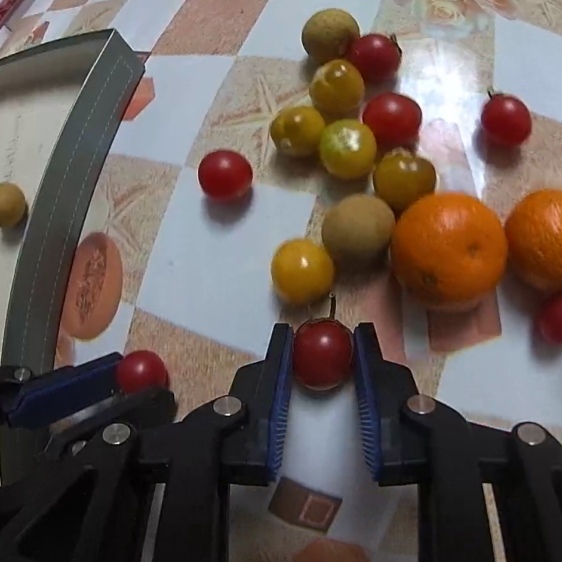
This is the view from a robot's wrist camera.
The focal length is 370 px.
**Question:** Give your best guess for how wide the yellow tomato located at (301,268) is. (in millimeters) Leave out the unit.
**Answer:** 21

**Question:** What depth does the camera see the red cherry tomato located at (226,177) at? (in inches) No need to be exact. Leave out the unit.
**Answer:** 5

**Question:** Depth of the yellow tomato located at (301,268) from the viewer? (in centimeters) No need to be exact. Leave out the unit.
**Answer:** 12

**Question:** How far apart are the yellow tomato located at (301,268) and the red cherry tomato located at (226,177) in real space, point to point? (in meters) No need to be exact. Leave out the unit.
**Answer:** 0.05

